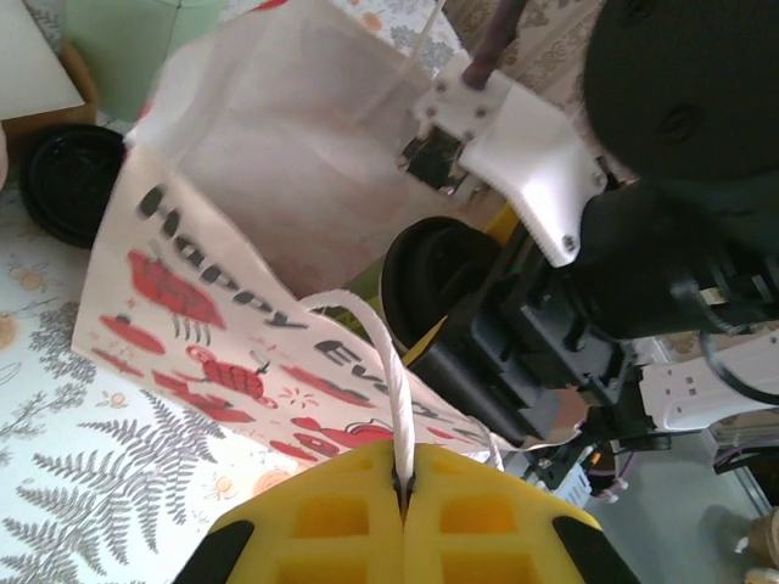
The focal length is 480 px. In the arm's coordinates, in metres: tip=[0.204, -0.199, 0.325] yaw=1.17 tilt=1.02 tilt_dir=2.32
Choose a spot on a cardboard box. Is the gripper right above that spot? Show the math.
Cardboard box: pixel (20, 128)
Where the gripper would land: (156, 503)
Offset right in the picture ≈ -0.137 m
Offset up in the picture ≈ 0.231 m
Picture right, in the arm's axes = (cos(yaw), sin(yaw)) = (cos(1.17), sin(1.17)) = (0.390, 0.921)
Picture up, in the arm's axes = (-sin(yaw), cos(yaw)) = (-0.921, 0.390)
Move = offset right × picture right + offset up × picture up = -0.137 × (0.390, 0.921) + 0.231 × (-0.921, 0.390) = (-0.266, -0.036) m
New position = tip + move = (0.204, -0.199) + (-0.266, -0.036) = (-0.062, -0.235) m
Length of the move = √((-0.266)² + (-0.036)²) = 0.268 m
Lined up (within 0.02 m)? 0.268 ≥ 0.02, so no
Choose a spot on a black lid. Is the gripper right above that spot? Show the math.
Black lid: pixel (71, 164)
Where the gripper would land: (156, 503)
Offset right in the picture ≈ -0.107 m
Offset up in the picture ≈ 0.229 m
Picture right, in the arm's axes = (cos(yaw), sin(yaw)) = (cos(1.17), sin(1.17)) = (0.390, 0.921)
Picture up, in the arm's axes = (-sin(yaw), cos(yaw)) = (-0.921, 0.390)
Move = offset right × picture right + offset up × picture up = -0.107 × (0.390, 0.921) + 0.229 × (-0.921, 0.390) = (-0.253, -0.009) m
New position = tip + move = (0.204, -0.199) + (-0.253, -0.009) = (-0.049, -0.208) m
Length of the move = √((-0.253)² + (-0.009)²) = 0.253 m
Lined up (within 0.02 m)? 0.253 ≥ 0.02, so no
